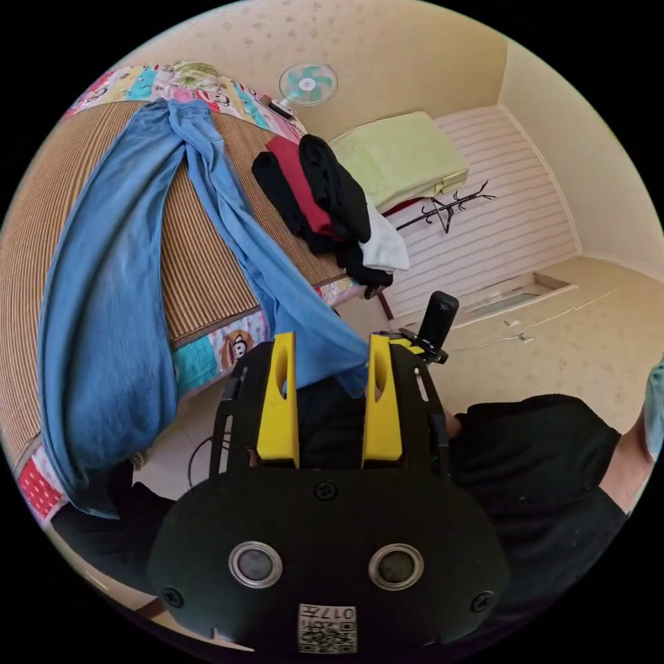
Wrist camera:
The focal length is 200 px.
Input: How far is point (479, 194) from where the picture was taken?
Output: around 1.48m
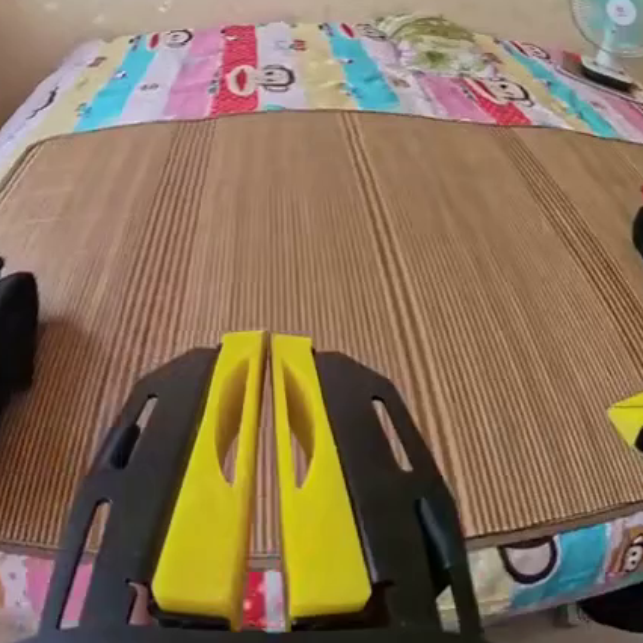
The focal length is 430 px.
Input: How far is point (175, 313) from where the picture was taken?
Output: around 0.52m
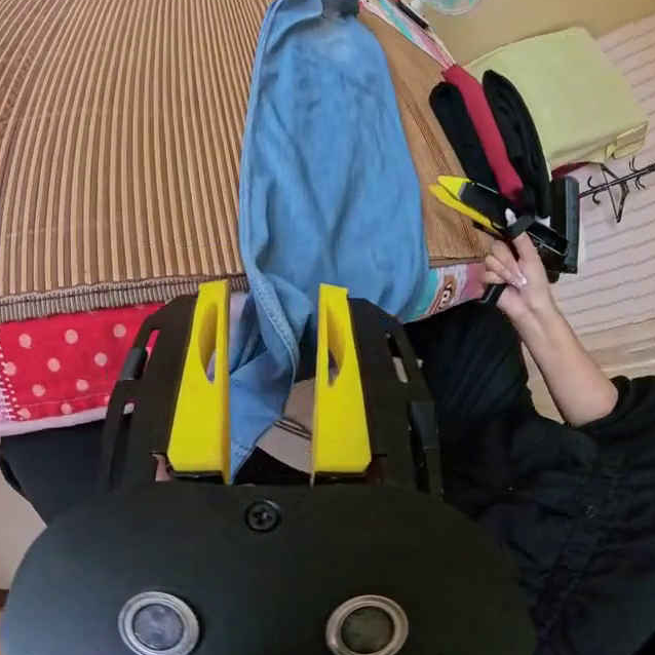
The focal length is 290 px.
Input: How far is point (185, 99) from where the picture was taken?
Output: around 0.19m
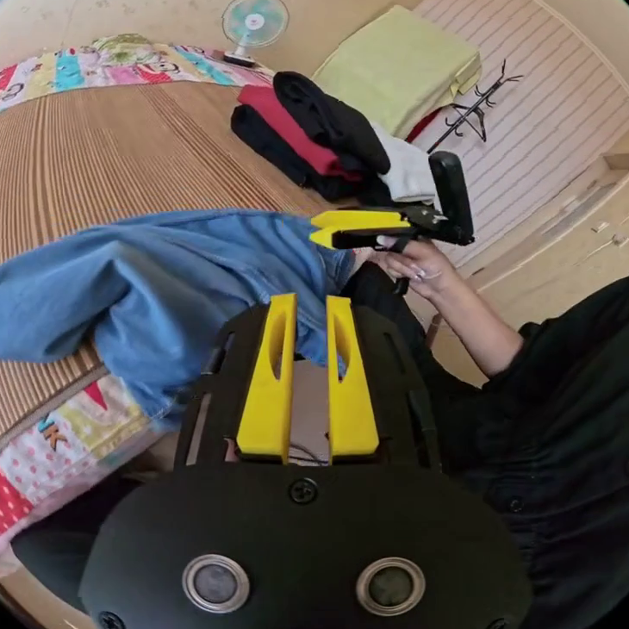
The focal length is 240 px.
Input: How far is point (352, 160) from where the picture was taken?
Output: around 0.48m
